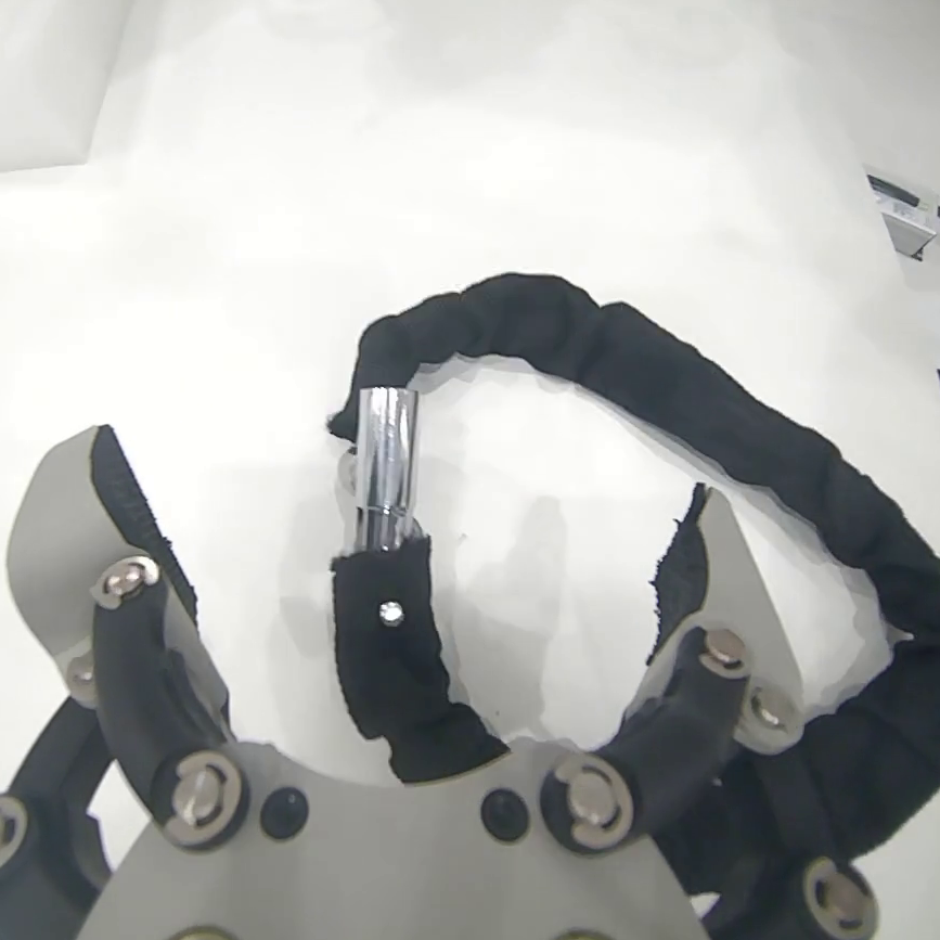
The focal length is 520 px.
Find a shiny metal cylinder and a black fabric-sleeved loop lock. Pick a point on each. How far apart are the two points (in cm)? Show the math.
Shiny metal cylinder: at (385, 441), depth ≈ 14.8 cm
Black fabric-sleeved loop lock: at (881, 756), depth ≈ 13.4 cm
Difference in the image plane ≈ 16.4 cm
Depth difference = 14.8 - 13.4 = 1.4 cm
Total distance = √(difference in the image plane² + depth difference²) = √(16.4² + 1.4²) = 16.5 cm
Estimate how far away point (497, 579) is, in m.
0.173
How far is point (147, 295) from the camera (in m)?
0.216
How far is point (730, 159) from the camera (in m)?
0.250
